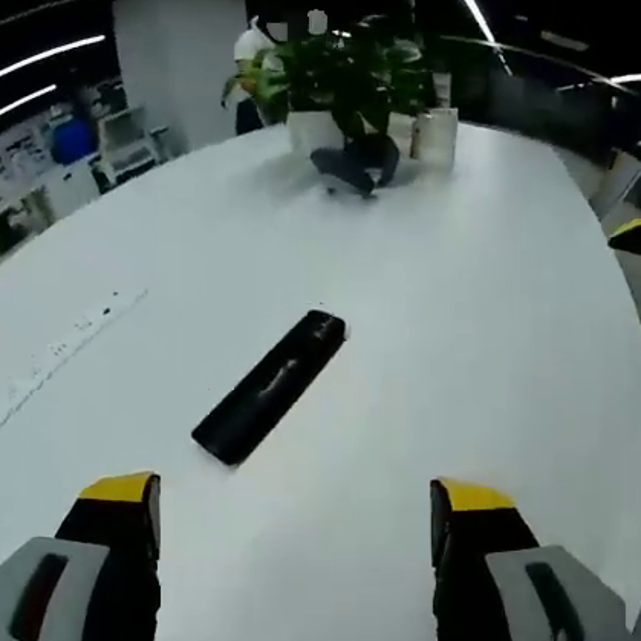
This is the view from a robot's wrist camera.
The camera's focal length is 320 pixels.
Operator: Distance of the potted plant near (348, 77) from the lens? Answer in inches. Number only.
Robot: 16.5
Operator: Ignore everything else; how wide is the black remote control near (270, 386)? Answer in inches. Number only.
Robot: 1.6
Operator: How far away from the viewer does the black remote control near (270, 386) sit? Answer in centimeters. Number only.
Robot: 23.1
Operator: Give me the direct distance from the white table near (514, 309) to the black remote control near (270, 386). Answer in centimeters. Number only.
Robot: 25.5
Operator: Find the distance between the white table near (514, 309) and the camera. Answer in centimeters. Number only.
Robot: 28.1
